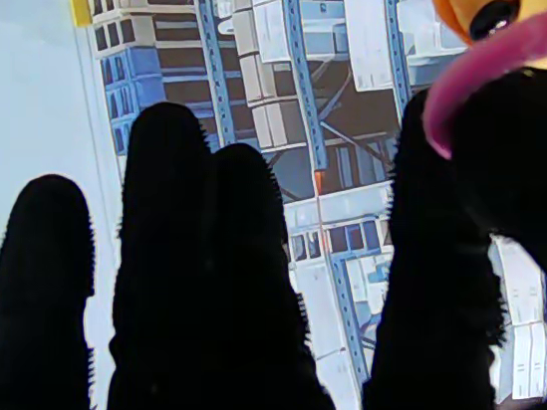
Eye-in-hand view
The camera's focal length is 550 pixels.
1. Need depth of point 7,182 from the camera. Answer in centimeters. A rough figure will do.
Roughly 40cm.
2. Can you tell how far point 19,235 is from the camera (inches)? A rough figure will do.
Roughly 4in.
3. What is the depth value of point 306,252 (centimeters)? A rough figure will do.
Roughly 55cm.
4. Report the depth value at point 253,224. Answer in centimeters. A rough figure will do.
Roughly 11cm.
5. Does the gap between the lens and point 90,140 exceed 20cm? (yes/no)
Yes.
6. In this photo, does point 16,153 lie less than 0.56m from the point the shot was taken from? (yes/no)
Yes.
